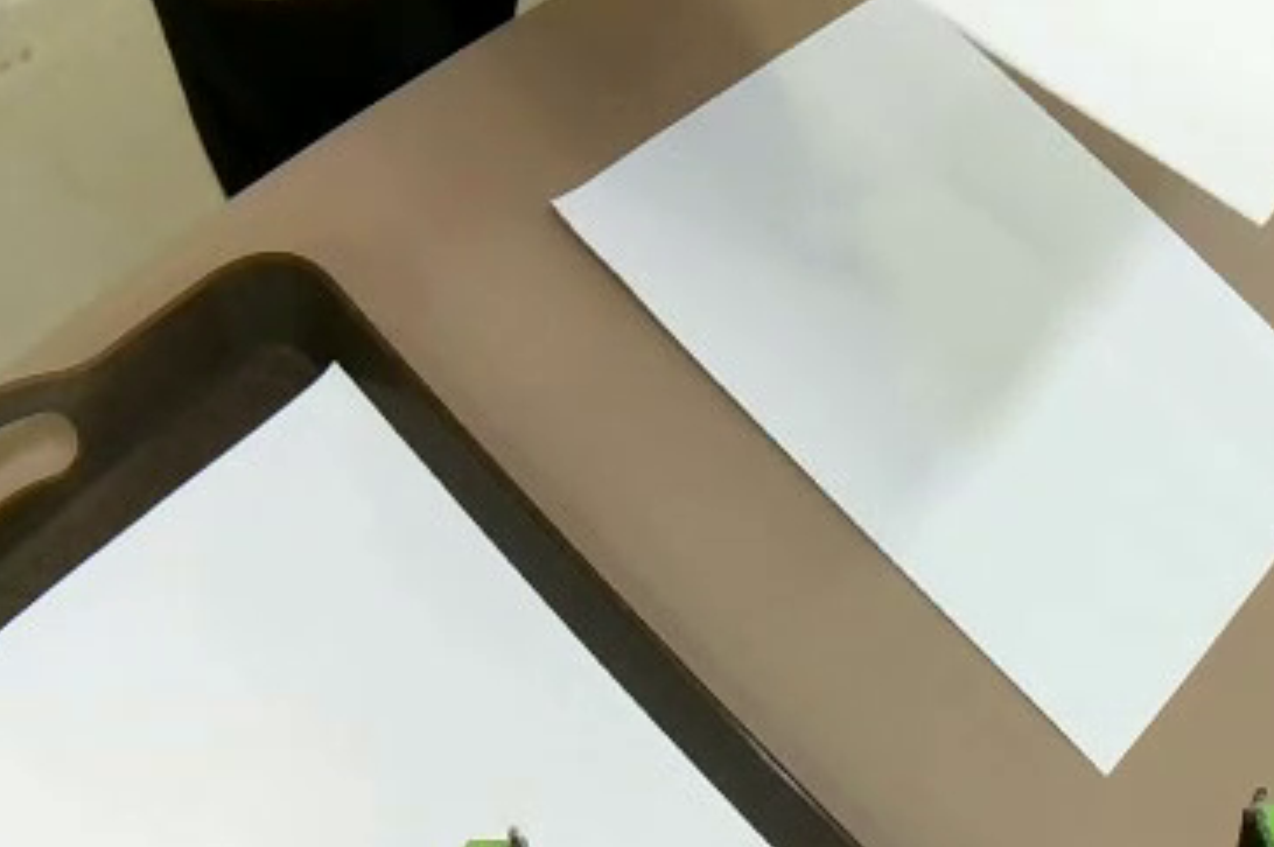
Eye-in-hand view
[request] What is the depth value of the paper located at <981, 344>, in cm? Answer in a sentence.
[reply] The distance from the camera to the paper located at <981, 344> is 49.3 cm.
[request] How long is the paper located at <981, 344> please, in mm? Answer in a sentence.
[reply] In real life, the paper located at <981, 344> is about 294 mm long.
